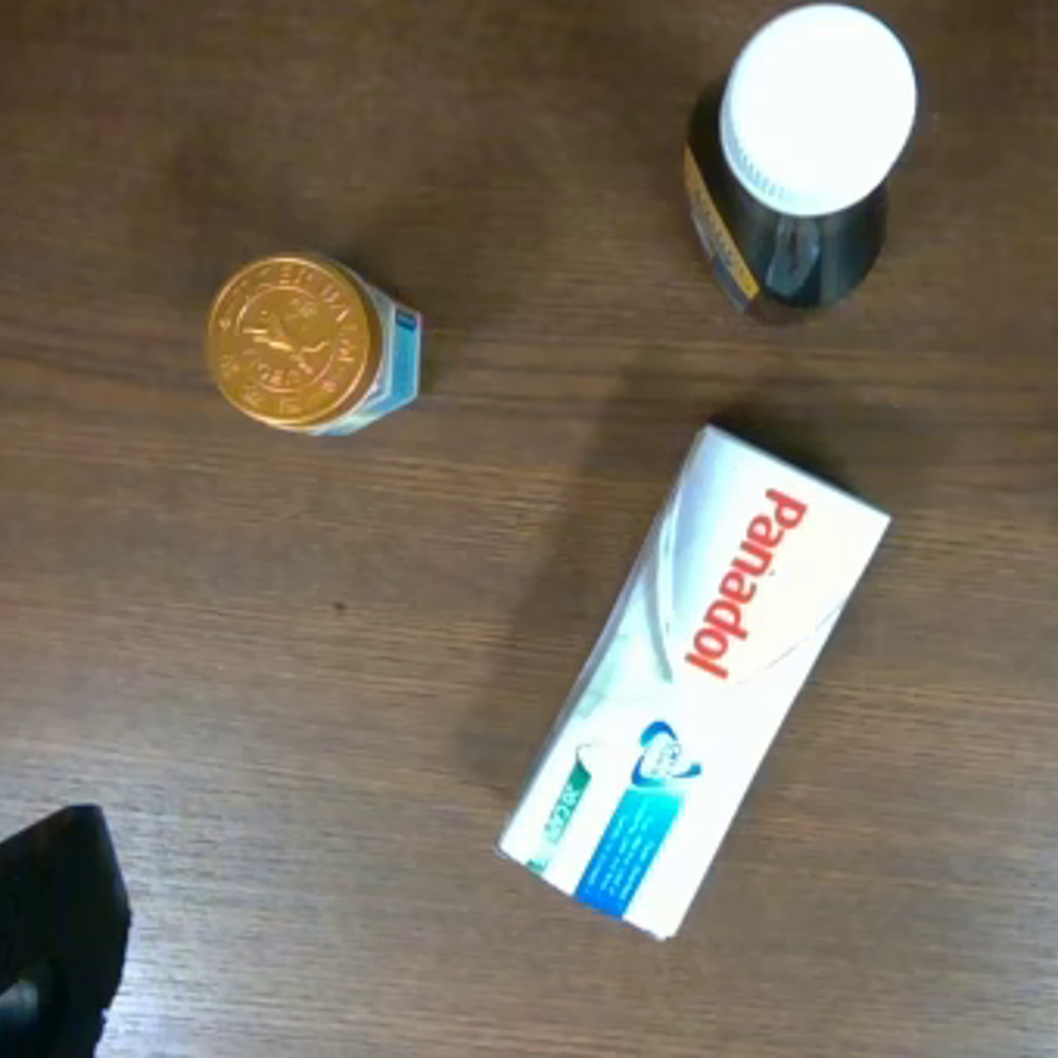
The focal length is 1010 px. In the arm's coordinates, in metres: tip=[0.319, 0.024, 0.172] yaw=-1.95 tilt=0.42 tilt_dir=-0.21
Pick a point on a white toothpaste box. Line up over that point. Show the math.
White toothpaste box: pixel (763, 539)
Where the gripper would land: (663, 612)
Offset right in the picture: about 0.024 m
Offset up in the picture: about 0.018 m
Picture right, in the arm's axes = (cos(yaw), sin(yaw)) = (cos(-1.95), sin(-1.95)) = (-0.370, -0.929)
Picture up, in the arm's axes = (-sin(yaw), cos(yaw)) = (0.929, -0.370)
Move = offset right * picture right + offset up * picture up = 0.024 * (-0.370, -0.929) + 0.018 * (0.929, -0.370) = (0.008, -0.029) m
Goal = tip + move = (0.319, 0.024) + (0.008, -0.029) = (0.327, -0.005) m
Length of the move = sqrt(0.008^2 + (-0.029)^2) = 0.030 m
Lined up before the move (within 0.02 m)? 0.030 >= 0.02, so no
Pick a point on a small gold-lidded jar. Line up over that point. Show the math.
Small gold-lidded jar: pixel (315, 343)
Where the gripper would land: (663, 612)
Offset right in the picture: about -0.077 m
Offset up in the picture: about 0.063 m
Picture right, in the arm's axes = (cos(yaw), sin(yaw)) = (cos(-1.95), sin(-1.95)) = (-0.370, -0.929)
Picture up, in the arm's axes = (-sin(yaw), cos(yaw)) = (0.929, -0.370)
Move = offset right * picture right + offset up * picture up = -0.077 * (-0.370, -0.929) + 0.063 * (0.929, -0.370) = (0.087, 0.048) m
Goal = tip + move = (0.319, 0.024) + (0.087, 0.048) = (0.406, 0.072) m
Length of the move = sqrt(0.087^2 + 0.048^2) = 0.099 m
Lined up before the move (within 0.02 m)? 0.099 >= 0.02, so no
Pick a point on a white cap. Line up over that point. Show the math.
White cap: pixel (819, 82)
Where the gripper would land: (663, 612)
Offset right in the picture: about 0.027 m
Offset up in the picture: about 0.098 m
Picture right, in the arm's axes = (cos(yaw), sin(yaw)) = (cos(-1.95), sin(-1.95)) = (-0.370, -0.929)
Picture up, in the arm's axes = (-sin(yaw), cos(yaw)) = (0.929, -0.370)
Move = offset right * picture right + offset up * picture up = 0.027 * (-0.370, -0.929) + 0.098 * (0.929, -0.370) = (0.081, -0.061) m
Goal = tip + move = (0.319, 0.024) + (0.081, -0.061) = (0.400, -0.037) m
Length of the move = sqrt(0.081^2 + (-0.061)^2) = 0.101 m
Lined up before the move (within 0.02 m)? 0.101 >= 0.02, so no
